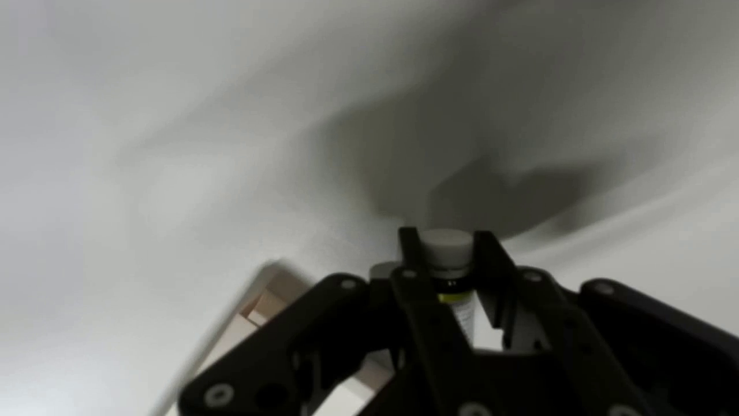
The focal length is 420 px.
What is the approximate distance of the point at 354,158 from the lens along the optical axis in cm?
17.7

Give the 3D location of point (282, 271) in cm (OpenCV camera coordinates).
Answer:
(-4.0, 2.8, 19.2)

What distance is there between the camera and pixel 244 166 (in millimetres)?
179

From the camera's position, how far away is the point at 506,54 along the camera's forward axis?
0.165 metres

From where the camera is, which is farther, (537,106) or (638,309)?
(537,106)

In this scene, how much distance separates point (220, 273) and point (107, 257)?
52mm

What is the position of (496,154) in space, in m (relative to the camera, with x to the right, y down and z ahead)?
(0.052, -0.023, 0.175)

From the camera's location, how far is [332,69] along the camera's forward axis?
16.8 cm

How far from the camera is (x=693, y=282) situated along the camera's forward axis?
0.188 meters

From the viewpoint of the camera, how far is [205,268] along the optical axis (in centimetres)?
19.2

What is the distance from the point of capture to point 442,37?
16.3cm

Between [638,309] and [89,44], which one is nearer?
[638,309]

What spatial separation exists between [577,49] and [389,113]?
0.248ft

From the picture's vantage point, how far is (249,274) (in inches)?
7.58

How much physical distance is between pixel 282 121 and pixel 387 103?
1.71 inches

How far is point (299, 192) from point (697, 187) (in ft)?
0.547

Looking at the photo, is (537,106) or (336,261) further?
(336,261)

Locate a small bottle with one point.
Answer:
(463, 310)
